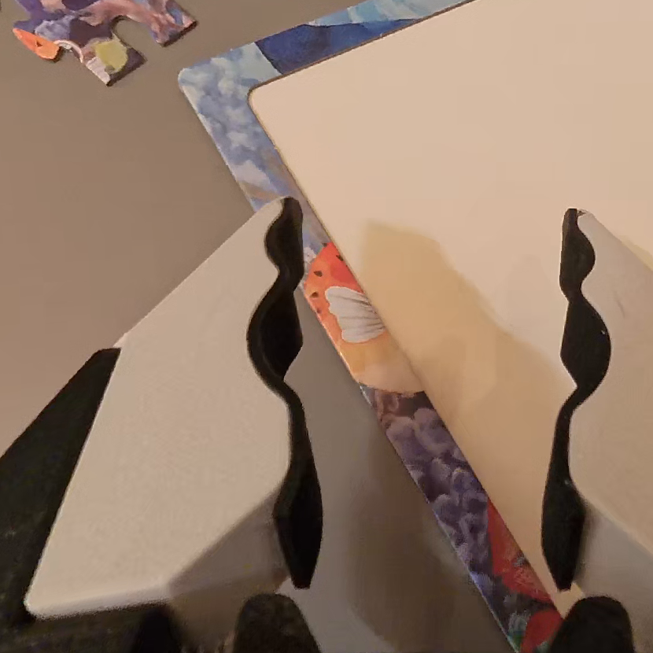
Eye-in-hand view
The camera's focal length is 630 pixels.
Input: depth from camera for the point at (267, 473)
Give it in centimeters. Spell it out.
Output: Eight centimetres.
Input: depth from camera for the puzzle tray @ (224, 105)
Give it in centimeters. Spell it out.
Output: Nineteen centimetres.
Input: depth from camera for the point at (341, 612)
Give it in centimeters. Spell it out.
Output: Seventeen centimetres.
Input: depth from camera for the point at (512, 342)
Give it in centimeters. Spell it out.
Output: Eighteen centimetres.
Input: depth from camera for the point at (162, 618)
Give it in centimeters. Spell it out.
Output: Seven centimetres.
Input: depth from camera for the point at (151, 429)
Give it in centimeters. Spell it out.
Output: Nine centimetres.
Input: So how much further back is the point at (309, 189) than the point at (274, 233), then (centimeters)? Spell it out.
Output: Seven centimetres.
